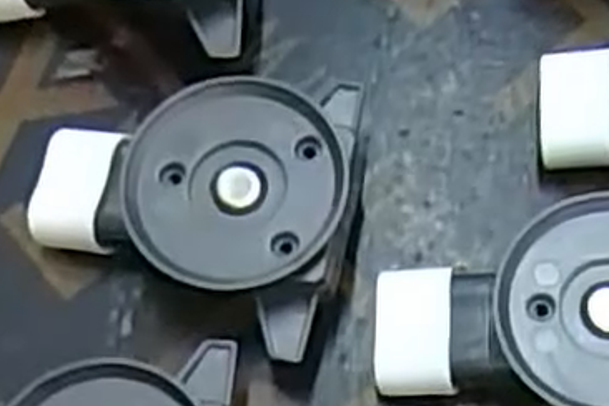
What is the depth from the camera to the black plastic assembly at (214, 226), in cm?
22.4
